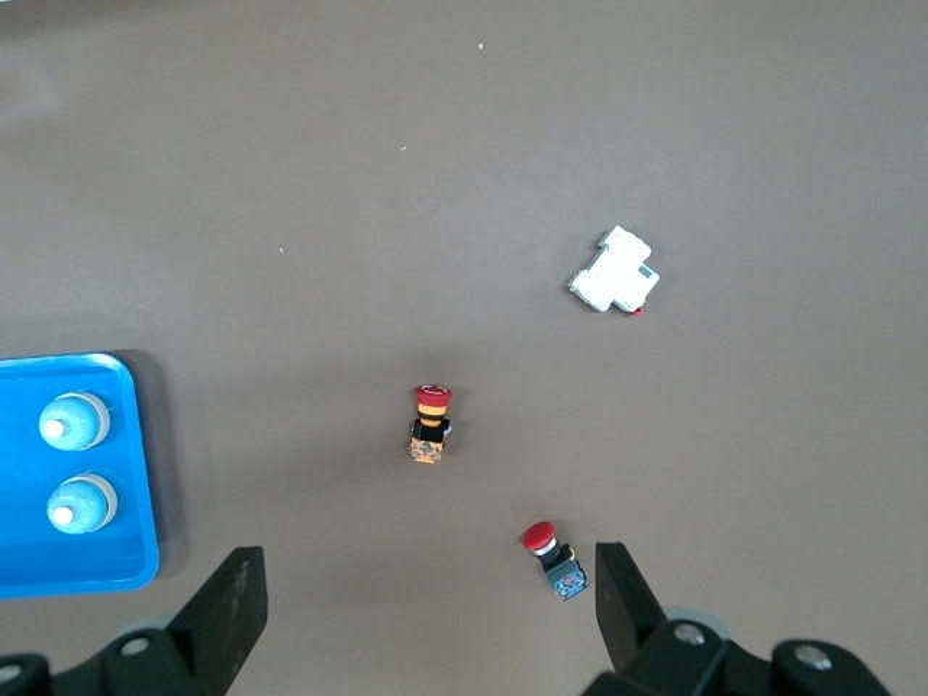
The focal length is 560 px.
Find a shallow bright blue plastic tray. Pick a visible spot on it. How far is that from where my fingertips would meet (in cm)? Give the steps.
Where the fingertips would meet: pixel (430, 554), depth ~ 16.4 cm
Shallow bright blue plastic tray: pixel (44, 561), depth ~ 64.1 cm
Ahead = object depth - fingertip depth = 64.1 - 16.4 = 47.7 cm
Right of the fingertips ~ -47.7 cm
Down from the fingertips ~ 18.4 cm
Distance = sqrt(ahead**2 + right**2 + down**2) = sqrt(47.7**2 + (-47.7)**2 + 18.4**2) = 69.9 cm
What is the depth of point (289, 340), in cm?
60.3
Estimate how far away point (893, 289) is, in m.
0.57
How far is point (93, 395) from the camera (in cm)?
61.4
